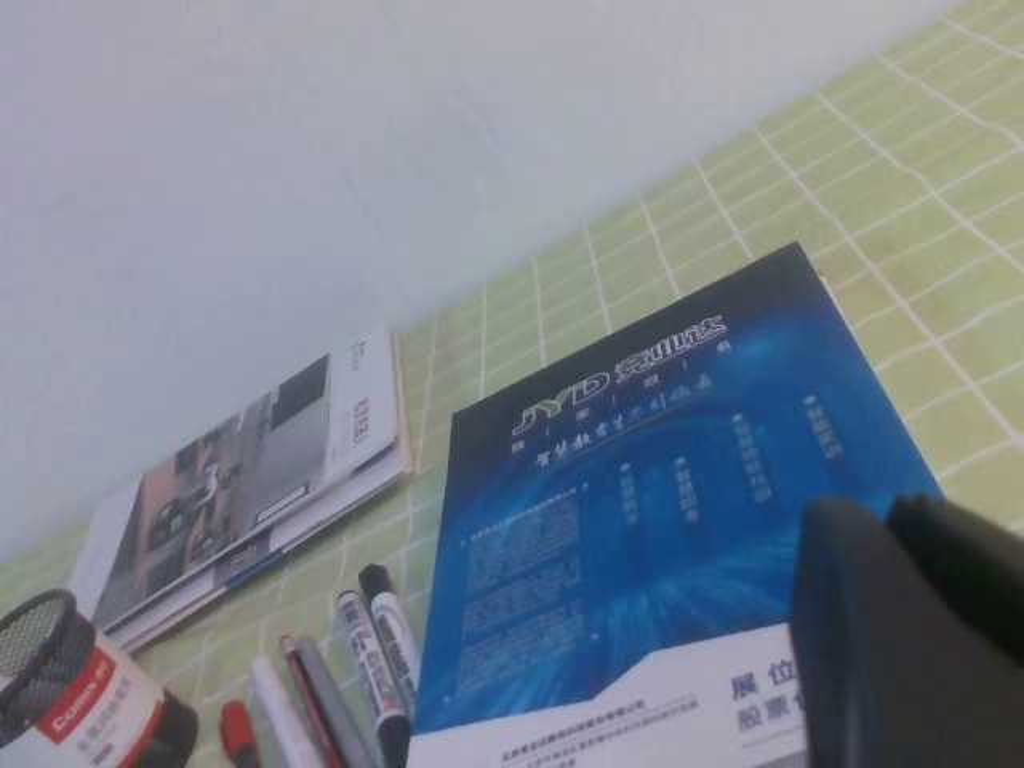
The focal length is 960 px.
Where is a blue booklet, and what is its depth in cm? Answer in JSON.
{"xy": [631, 488], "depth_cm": 40.3}
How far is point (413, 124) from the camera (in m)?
0.706
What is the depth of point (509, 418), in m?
0.508
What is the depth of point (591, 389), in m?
0.483
